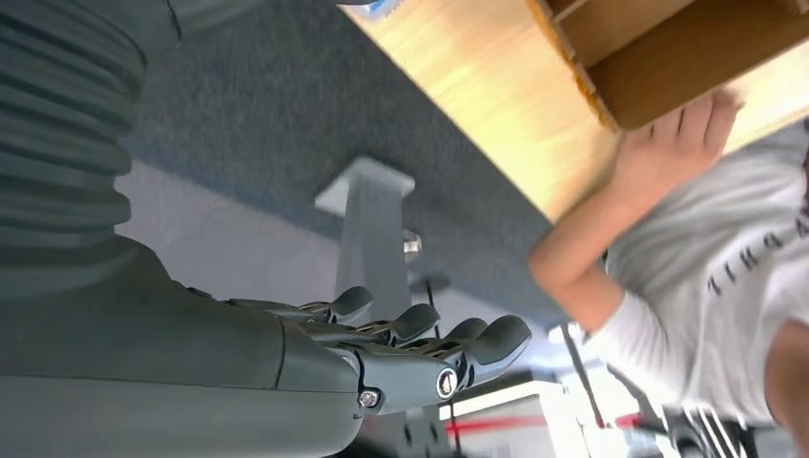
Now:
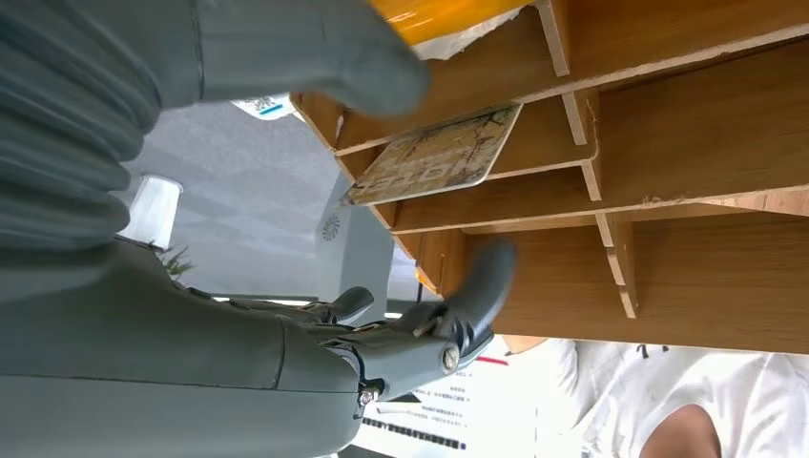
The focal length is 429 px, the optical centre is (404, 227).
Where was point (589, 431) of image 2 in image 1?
[702, 388]
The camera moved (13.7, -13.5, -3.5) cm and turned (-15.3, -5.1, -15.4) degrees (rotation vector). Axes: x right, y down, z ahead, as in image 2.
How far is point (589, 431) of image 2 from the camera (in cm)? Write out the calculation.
Match in image 1: (702, 388)
Lens distortion: small
Corrected for the turn = (702, 388) rotated by (15.3, 5.1, 15.4) degrees = (694, 348)
Parallax in x = 694 - 589 = 105 px
Pixels from centre = 694 - 404 = 290 px
Depth = (focal length * move right - pixels from centre * move ahead) / parallax = (429 * 13.7 - 290 * (-3.5)) / 105 = (5877.3 - (-1015)) / 105 = 6892.3 / 105 = 65.6 cm
